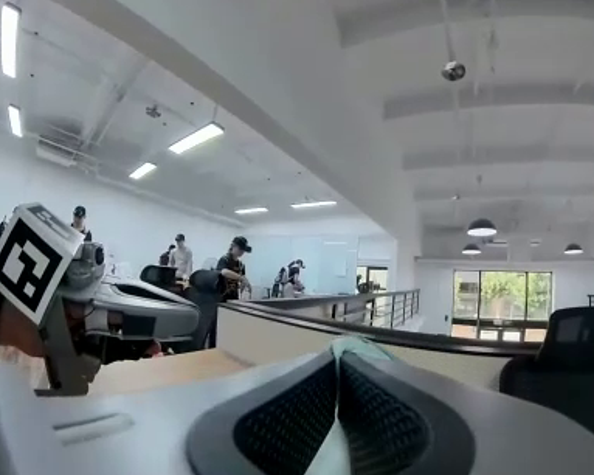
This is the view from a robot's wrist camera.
Behind pixel column 337, row 156, at a greater camera distance, sits pixel column 149, row 142, by 2.39 m.
In terms of distance to the camera, between pixel column 194, row 132 and pixel column 186, row 289 the larger belongs to pixel column 194, row 132.
Looking through the camera, pixel column 208, row 163 is about 5.51 m away.
Pixel column 438, row 244 lies at roughly 5.73 m from the camera.
The range from the camera to pixel column 407, row 357 is 0.67 m.
A straight line from pixel column 208, row 163 to pixel column 186, row 289 would be 4.29 m long.
